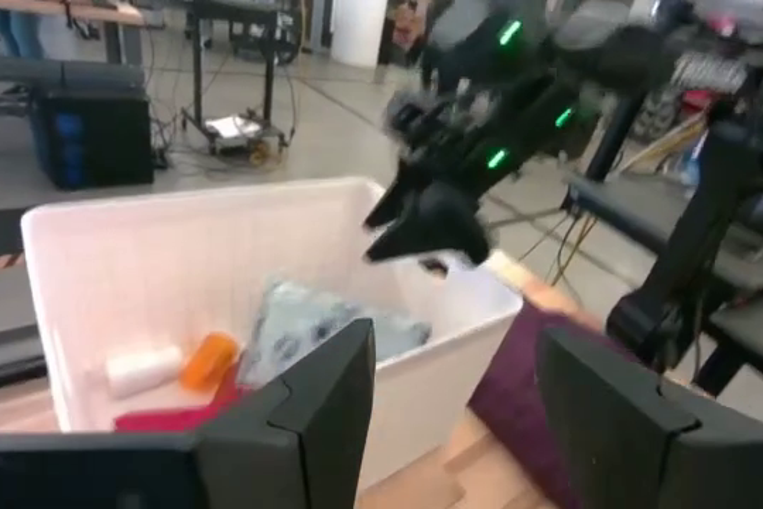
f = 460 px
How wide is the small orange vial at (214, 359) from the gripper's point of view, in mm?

44mm

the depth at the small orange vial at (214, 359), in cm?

53.0cm

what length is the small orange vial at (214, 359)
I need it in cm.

7.1cm

